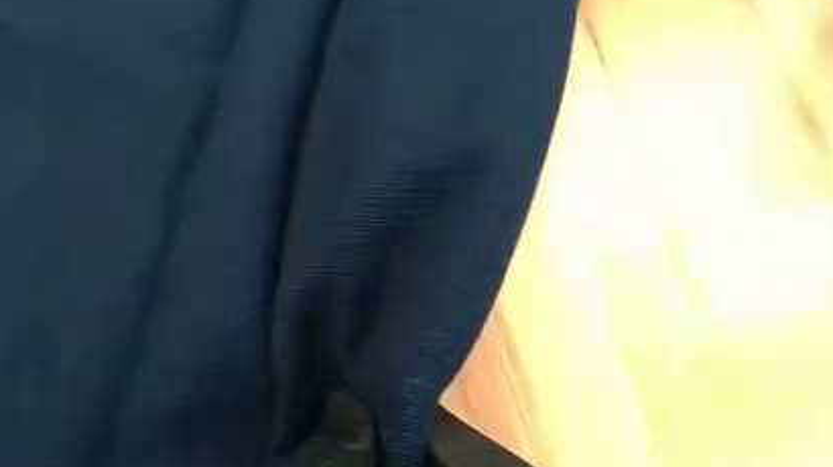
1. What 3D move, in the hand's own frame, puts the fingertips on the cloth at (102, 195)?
Left by 53 millimetres, up by 36 millimetres, forward by 30 millimetres.
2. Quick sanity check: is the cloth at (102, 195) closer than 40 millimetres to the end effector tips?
No.
